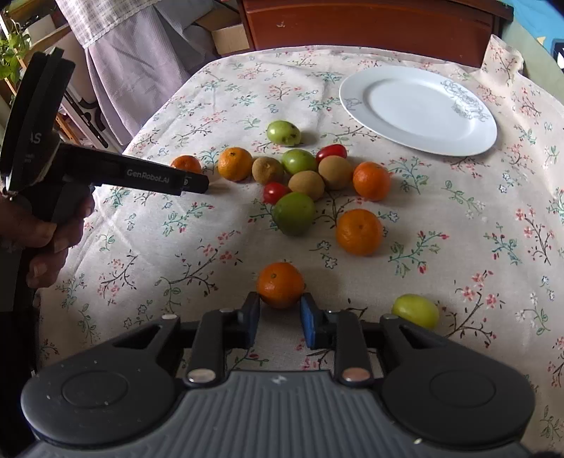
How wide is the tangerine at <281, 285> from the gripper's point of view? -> around 2.5cm
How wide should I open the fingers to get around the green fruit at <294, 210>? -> around 3.0cm
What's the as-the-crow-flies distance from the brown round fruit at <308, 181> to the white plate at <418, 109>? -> around 19.2cm
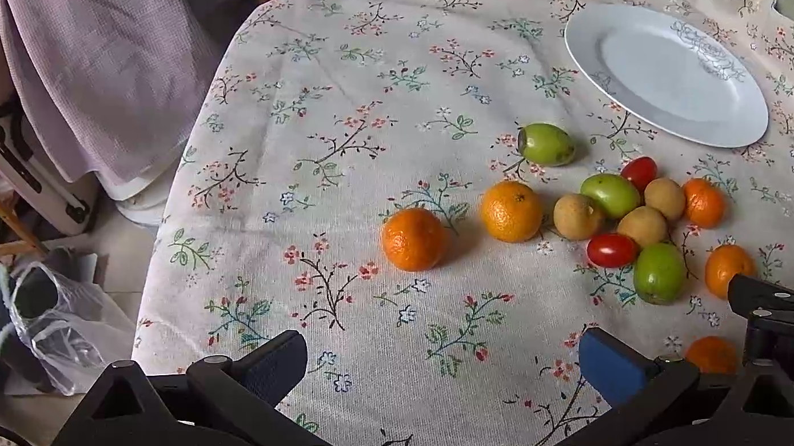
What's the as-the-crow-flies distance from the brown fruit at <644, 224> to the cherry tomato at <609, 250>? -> around 2.7cm
